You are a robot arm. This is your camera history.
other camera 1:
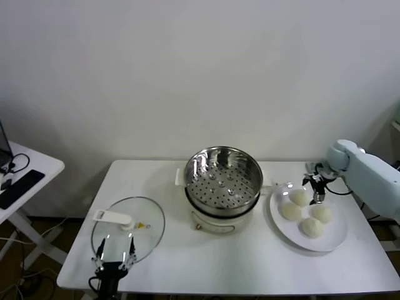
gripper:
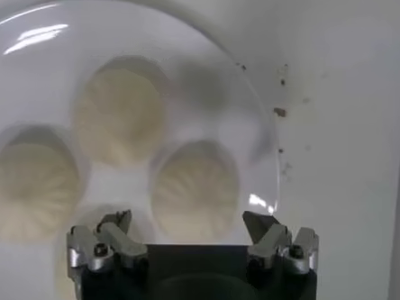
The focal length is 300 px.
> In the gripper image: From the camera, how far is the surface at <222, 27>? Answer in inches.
11.4 inches
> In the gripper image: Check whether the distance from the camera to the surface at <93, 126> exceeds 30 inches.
no
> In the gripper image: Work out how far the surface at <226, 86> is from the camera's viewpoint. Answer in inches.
10.8 inches
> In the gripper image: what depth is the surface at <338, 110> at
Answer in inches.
12.8 inches
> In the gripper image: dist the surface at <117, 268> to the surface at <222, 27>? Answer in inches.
9.3 inches
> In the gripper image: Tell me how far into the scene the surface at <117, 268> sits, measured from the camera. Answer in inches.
5.6 inches
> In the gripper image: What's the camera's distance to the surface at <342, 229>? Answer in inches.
13.2 inches
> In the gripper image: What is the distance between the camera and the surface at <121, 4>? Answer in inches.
9.3 inches
